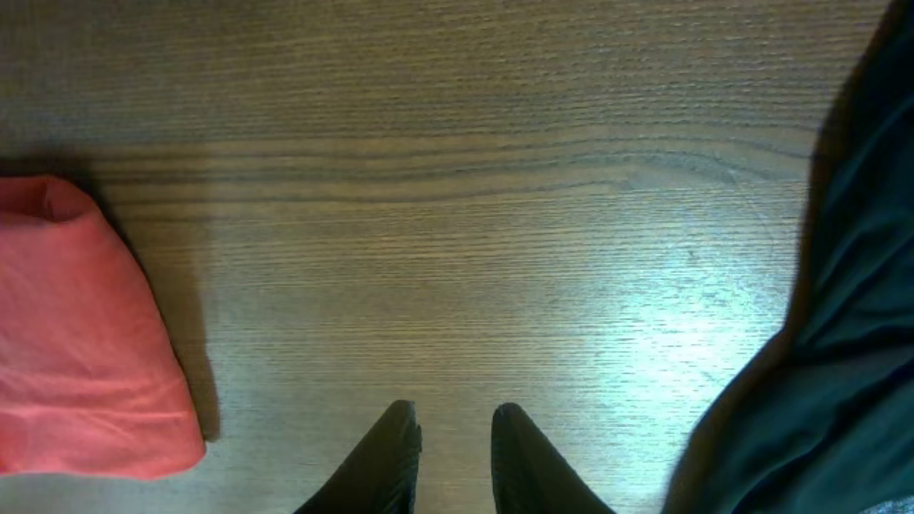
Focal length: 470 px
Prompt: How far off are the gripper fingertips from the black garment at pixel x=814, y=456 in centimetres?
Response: The gap from the gripper tips to the black garment at pixel x=814, y=456 is around 22.8 centimetres.

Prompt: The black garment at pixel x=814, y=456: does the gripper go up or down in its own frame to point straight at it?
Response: For pointing at the black garment at pixel x=814, y=456, the required vertical shift in gripper coordinates is down.

